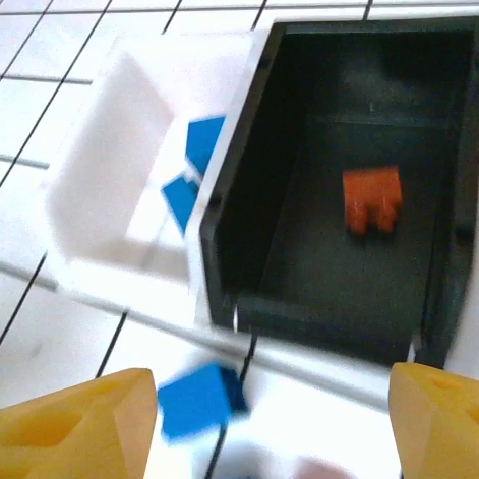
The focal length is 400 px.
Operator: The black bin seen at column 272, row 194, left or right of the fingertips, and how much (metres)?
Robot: Roughly 0.004 m to the right for the black bin seen at column 272, row 194.
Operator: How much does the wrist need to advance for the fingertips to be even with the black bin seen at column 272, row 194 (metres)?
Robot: About 0.170 m along the axis.
